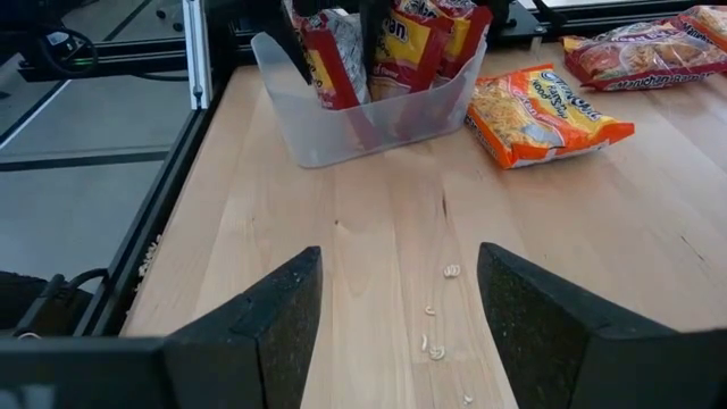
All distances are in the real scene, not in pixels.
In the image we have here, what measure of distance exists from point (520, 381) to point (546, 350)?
0.051 feet

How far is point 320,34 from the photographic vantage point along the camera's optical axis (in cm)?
28.4

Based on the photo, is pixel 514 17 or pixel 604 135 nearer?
pixel 604 135

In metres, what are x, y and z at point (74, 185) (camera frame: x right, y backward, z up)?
(-1.239, -1.574, 0.081)

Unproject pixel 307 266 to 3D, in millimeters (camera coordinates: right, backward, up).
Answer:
(-14, -90, -15)

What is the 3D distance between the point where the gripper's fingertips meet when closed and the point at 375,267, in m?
0.156

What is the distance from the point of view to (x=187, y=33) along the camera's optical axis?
16.83 inches

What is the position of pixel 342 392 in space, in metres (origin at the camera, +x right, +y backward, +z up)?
(-0.011, -0.205, -0.104)

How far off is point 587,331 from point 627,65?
429 mm

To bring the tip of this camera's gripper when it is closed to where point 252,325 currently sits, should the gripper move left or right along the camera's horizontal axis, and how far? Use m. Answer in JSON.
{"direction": "left", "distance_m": 0.029}

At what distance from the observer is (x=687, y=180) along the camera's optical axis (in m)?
0.302

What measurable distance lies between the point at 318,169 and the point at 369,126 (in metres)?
0.061

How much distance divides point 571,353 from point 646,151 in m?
0.350

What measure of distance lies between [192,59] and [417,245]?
0.347 metres

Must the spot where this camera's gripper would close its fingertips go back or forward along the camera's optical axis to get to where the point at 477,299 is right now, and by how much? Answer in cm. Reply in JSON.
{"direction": "forward", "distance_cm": 13.0}

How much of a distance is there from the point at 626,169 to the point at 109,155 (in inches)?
78.39

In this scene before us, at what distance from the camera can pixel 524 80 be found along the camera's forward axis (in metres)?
0.368

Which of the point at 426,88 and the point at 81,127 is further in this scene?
the point at 81,127

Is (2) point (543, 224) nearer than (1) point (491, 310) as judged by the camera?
No

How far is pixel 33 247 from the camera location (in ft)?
4.418

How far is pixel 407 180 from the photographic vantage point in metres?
0.324

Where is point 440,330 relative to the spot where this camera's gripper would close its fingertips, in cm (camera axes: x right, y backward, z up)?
(3.7, -11.8, -5.8)

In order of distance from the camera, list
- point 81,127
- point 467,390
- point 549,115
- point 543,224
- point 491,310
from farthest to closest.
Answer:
point 81,127 > point 549,115 > point 543,224 > point 467,390 > point 491,310

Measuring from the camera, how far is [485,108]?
13.63 inches

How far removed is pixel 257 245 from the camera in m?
0.283

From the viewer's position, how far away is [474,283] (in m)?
0.249

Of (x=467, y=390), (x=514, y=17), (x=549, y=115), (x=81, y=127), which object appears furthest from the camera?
(x=81, y=127)
